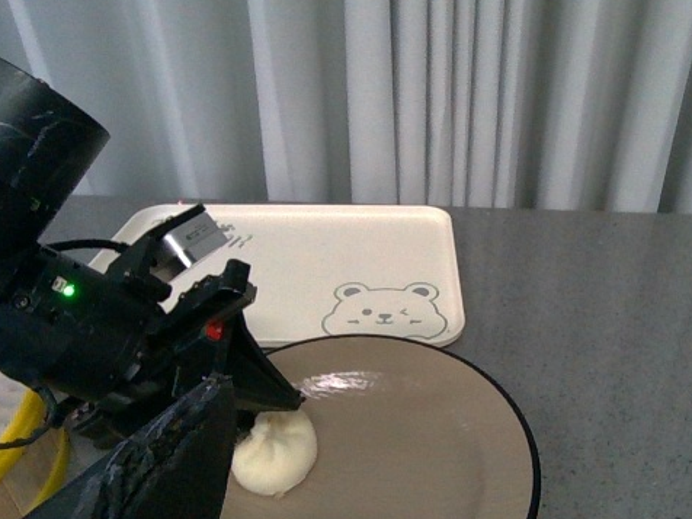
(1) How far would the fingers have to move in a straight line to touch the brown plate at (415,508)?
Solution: That's about 268 millimetres.
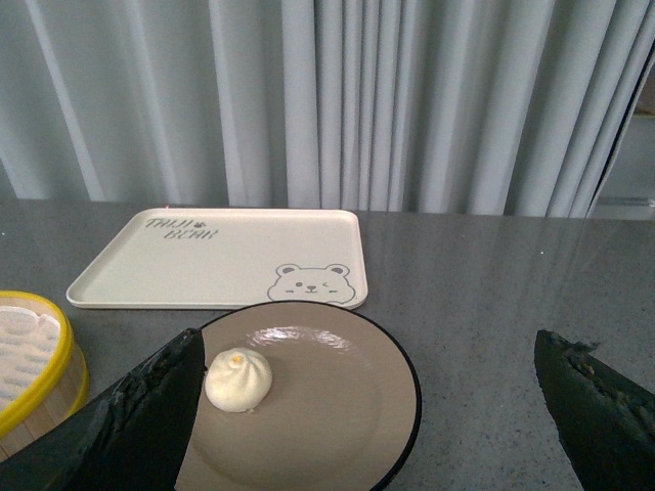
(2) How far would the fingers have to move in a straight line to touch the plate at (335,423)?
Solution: That's about 268 millimetres.
